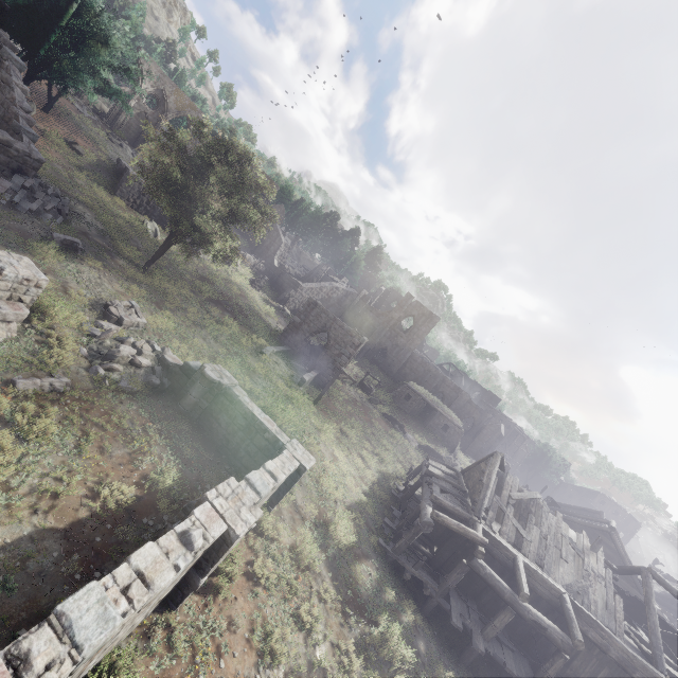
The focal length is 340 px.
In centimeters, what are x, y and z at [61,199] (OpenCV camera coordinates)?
(-1620, -815, 1983)

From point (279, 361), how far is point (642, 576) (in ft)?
79.6

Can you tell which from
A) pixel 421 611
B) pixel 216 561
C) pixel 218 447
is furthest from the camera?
pixel 421 611

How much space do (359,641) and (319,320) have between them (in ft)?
69.7

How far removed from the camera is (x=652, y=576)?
18531 millimetres

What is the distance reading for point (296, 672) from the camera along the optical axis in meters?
8.97

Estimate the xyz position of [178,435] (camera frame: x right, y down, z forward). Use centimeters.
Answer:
(-594, 359, 1254)

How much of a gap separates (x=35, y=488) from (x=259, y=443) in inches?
266

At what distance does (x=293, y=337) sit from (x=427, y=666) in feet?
71.9

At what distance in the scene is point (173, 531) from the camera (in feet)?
22.1

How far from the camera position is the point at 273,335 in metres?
30.2

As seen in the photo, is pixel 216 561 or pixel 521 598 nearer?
pixel 216 561

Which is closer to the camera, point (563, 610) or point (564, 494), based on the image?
point (563, 610)

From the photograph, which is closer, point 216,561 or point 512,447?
point 216,561

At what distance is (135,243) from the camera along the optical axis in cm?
2369

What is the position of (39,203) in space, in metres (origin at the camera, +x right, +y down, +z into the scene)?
(-15.09, -6.81, 17.09)

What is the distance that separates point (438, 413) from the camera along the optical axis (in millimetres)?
39531

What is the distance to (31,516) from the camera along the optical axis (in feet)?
24.3

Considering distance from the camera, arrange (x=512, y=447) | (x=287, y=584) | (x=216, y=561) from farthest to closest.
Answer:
(x=512, y=447) > (x=287, y=584) > (x=216, y=561)

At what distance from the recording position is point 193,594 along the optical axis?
8.55 metres

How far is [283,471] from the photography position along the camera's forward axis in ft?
37.3

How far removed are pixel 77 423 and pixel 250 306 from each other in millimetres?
20092

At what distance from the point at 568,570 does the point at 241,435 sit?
57.8ft
